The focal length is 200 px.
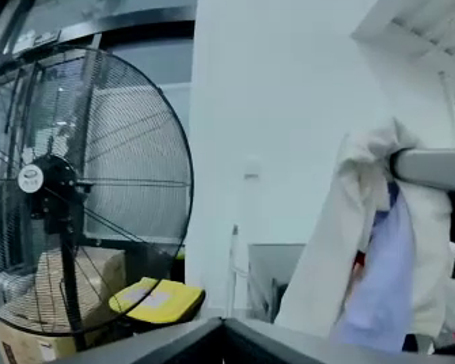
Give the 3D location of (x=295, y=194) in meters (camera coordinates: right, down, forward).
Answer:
(0.397, 0.069, 1.173)

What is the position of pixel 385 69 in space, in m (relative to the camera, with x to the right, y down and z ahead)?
(1.221, -0.921, 1.336)

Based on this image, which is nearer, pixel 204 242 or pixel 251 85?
pixel 204 242

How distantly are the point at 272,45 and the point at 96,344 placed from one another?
6.814 feet

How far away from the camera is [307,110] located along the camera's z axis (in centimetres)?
124.3

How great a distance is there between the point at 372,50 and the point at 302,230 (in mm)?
1538

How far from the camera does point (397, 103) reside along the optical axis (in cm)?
130.2

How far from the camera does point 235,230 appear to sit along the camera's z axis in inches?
26.88

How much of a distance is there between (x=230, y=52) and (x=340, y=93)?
76.7cm

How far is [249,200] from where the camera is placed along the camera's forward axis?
45.60 inches

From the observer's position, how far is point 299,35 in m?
1.313

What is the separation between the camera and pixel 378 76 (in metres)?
1.319

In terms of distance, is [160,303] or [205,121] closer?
[160,303]

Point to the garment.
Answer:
[386, 276]

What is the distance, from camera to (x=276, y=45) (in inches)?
50.88

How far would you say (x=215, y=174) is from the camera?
1168 mm

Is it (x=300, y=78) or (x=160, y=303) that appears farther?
(x=300, y=78)

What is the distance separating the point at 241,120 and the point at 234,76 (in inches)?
11.77
